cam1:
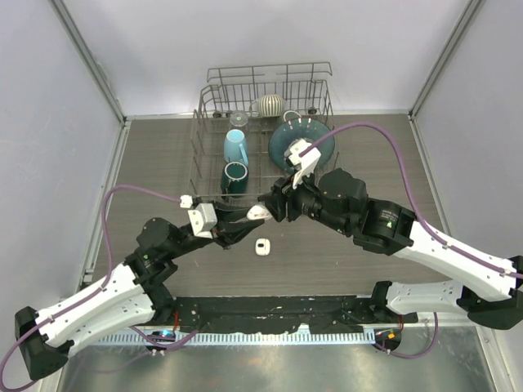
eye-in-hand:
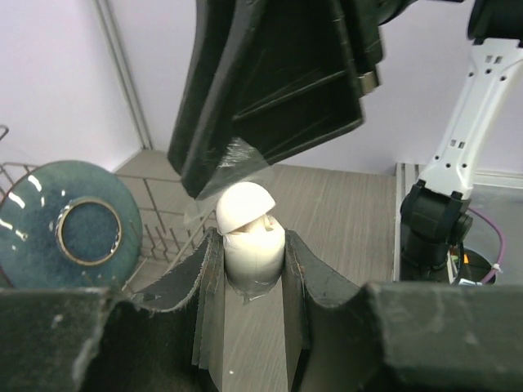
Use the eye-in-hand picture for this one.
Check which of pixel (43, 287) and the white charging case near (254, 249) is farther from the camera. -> Farther: pixel (43, 287)
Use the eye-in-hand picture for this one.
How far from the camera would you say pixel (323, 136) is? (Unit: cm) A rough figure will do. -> It's roughly 14 cm from the lens.
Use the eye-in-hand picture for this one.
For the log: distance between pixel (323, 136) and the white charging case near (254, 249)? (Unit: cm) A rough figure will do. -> Just about 6 cm.
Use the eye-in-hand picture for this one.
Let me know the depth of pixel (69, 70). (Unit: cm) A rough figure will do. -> 73 cm.
